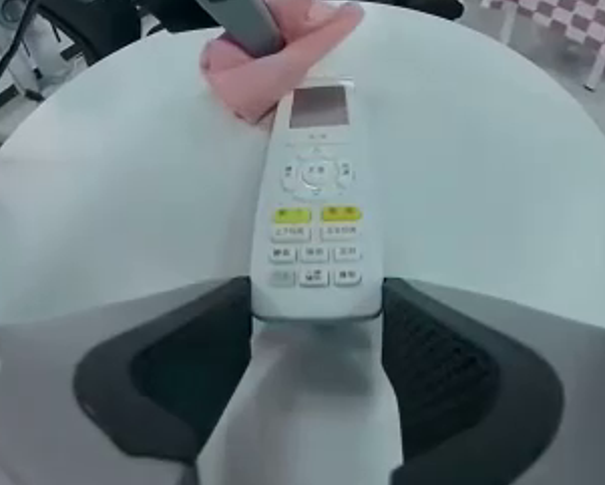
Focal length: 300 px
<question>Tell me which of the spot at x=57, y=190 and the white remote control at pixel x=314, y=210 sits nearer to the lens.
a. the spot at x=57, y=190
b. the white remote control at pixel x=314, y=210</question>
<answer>b. the white remote control at pixel x=314, y=210</answer>
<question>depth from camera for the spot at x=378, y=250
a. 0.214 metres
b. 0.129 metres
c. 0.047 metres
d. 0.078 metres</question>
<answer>b. 0.129 metres</answer>
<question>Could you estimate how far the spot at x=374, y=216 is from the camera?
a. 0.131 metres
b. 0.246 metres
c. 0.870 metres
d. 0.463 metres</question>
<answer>a. 0.131 metres</answer>
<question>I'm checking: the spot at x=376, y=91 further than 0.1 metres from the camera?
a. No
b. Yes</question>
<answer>b. Yes</answer>
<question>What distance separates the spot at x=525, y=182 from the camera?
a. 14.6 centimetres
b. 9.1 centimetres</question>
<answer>a. 14.6 centimetres</answer>
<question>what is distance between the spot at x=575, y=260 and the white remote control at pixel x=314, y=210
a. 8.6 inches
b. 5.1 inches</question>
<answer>b. 5.1 inches</answer>
